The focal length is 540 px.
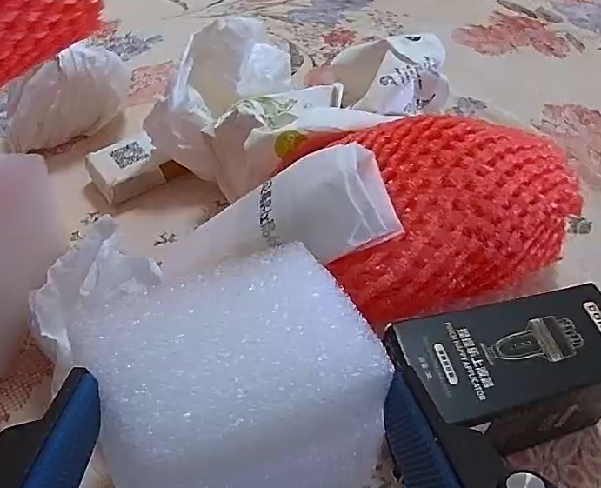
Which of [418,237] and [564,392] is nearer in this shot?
[564,392]

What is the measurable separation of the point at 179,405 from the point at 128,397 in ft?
0.04

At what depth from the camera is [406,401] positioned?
102 mm

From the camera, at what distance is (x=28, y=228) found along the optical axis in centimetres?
18.2

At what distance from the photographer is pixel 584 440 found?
170 millimetres

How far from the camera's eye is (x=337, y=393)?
11.3 centimetres

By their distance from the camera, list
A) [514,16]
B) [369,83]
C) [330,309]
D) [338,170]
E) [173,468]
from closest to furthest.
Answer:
[173,468] < [330,309] < [338,170] < [369,83] < [514,16]

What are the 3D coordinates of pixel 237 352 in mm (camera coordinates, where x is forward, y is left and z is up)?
(119, 14, -24)

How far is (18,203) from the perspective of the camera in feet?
0.59

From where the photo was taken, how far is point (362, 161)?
0.571 feet

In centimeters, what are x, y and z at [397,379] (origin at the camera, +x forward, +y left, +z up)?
(11.0, -2.1, -2.9)

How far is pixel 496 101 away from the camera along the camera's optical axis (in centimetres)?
35.5

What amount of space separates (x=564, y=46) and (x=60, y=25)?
1.534 feet

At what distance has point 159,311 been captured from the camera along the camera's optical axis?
125mm

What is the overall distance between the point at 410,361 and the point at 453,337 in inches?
0.67

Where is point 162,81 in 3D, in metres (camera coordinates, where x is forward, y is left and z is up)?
(0.363, 0.097, 0.117)

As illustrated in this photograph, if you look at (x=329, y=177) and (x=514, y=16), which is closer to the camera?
(x=329, y=177)

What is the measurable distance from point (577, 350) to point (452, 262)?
0.05m

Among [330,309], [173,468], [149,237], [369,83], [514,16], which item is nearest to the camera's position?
[173,468]

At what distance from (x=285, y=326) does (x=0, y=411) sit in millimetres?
123

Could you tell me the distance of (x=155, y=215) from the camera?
0.25 m

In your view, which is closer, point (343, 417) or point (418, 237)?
point (343, 417)

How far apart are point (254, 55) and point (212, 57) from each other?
0.02m
